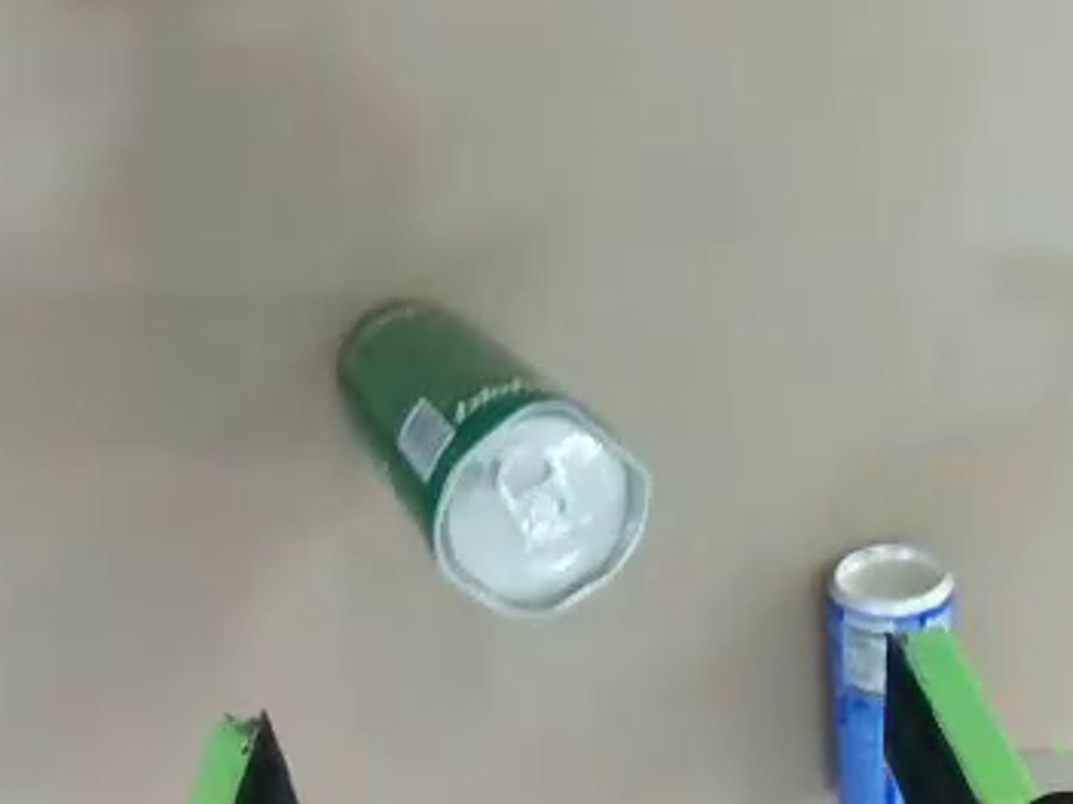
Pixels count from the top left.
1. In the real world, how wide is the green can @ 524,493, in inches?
1.7
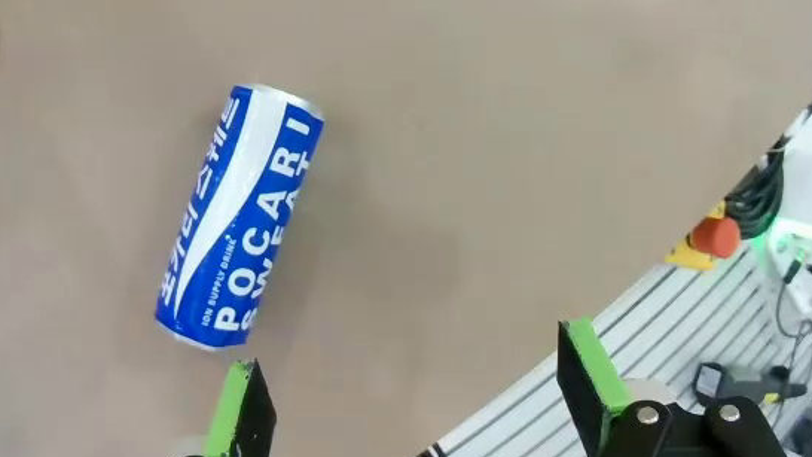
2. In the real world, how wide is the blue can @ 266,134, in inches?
2.0
